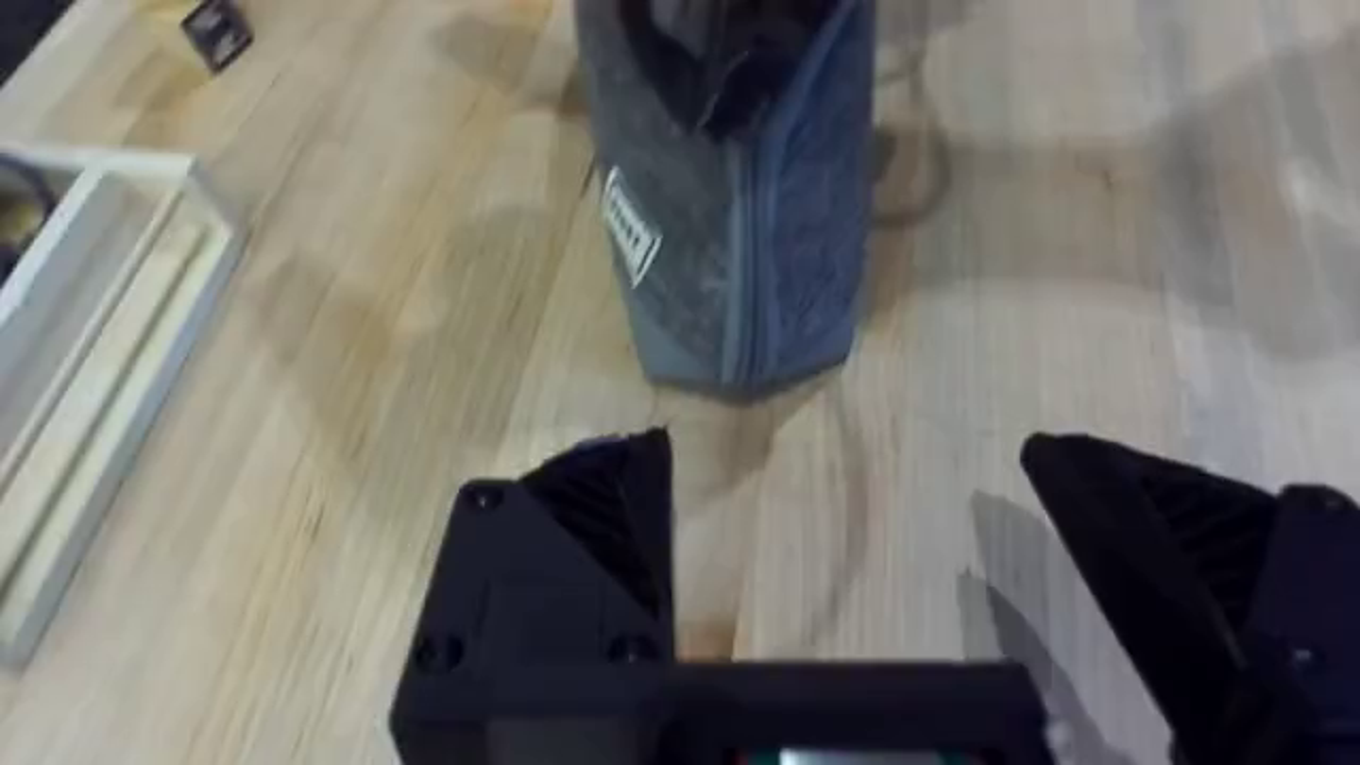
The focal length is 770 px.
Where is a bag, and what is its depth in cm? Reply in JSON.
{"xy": [744, 205], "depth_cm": 21.6}
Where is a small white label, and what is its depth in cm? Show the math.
Location: (630, 226)
Edge pixels: (612, 173), (649, 268)
Apparent span = √((649 - 612)² + (268 - 173)²) = 102 px
True span ≈ 3.6 cm
Distance = focal length · true span / apparent span = 770 · 3.6 / 102 = 27.2 cm
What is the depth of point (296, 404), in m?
0.288
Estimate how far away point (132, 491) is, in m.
0.275
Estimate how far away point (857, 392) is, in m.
0.272
